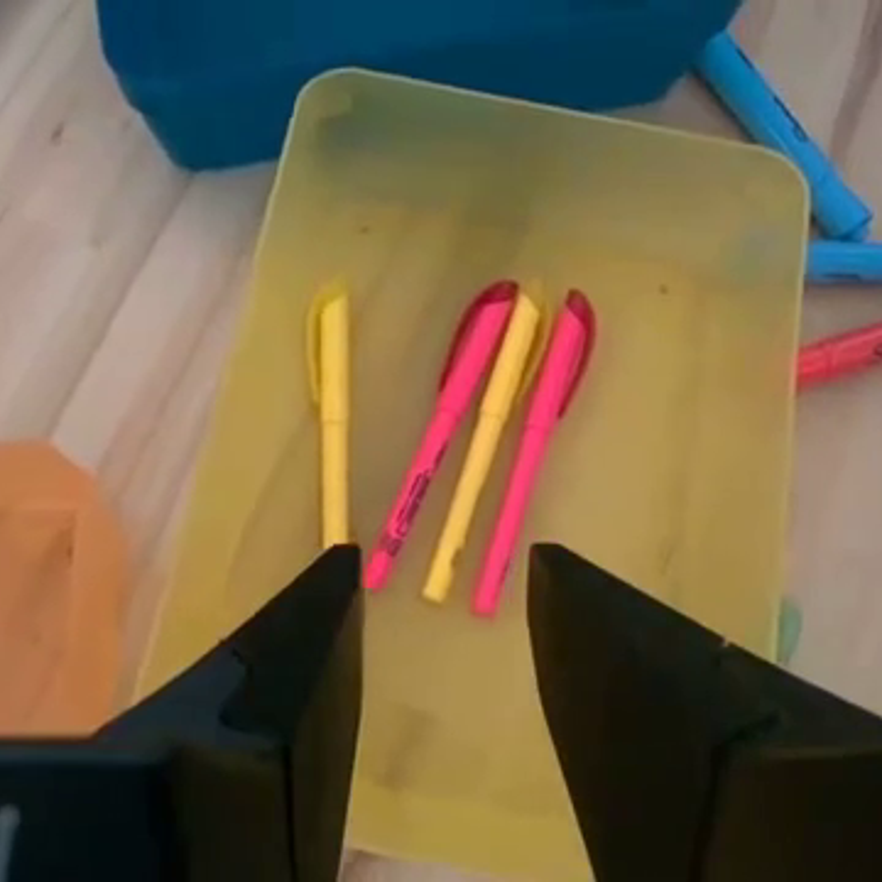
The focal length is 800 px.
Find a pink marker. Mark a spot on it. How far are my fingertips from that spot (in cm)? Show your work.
Where the fingertips would meet: pixel (452, 587), depth: about 11.0 cm
Pink marker: pixel (572, 344), depth: about 32.0 cm
Forward = object depth - fingertip depth = 32.0 - 11.0 = 21.0 cm
Right of the fingertips: about 6.8 cm
Down from the fingertips: about -6.1 cm
Distance = sqrt(forward^2 + right^2 + down^2) = sqrt(21.0^2 + 6.8^2 + (-6.1)^2) = 22.9 cm
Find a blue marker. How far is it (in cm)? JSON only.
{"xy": [728, 72], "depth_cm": 35.8}
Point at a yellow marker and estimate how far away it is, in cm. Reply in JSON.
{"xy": [510, 366], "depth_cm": 31.8}
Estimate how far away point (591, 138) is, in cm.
29.1
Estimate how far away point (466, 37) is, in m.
0.297
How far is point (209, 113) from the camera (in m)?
0.312
